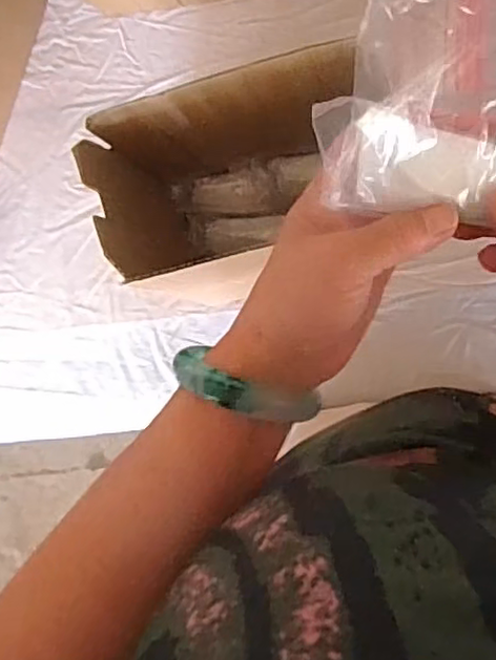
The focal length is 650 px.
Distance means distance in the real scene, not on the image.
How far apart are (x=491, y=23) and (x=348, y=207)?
100 mm

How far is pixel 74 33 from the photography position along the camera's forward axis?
0.699 m

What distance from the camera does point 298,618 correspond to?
8.77 inches

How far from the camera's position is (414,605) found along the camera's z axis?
0.719ft

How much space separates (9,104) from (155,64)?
16.8cm

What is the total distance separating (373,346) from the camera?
25.72 inches

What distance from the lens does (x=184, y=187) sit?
66.1cm

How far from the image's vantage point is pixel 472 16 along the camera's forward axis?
0.242 m

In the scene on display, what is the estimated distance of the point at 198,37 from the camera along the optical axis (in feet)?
2.190

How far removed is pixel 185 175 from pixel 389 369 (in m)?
0.285

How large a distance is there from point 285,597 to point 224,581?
3.0 cm

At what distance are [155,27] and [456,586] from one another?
0.641 m

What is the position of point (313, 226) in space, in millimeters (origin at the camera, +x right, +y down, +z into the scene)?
(30, -49, 289)

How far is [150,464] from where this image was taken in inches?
12.44

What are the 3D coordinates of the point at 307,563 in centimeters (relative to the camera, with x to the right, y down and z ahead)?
(2.2, 7.4, 23.9)

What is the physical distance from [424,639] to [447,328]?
1.579ft

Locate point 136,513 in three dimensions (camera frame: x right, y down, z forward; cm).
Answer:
(-4.6, 7.4, 31.2)

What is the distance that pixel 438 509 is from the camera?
0.803 feet
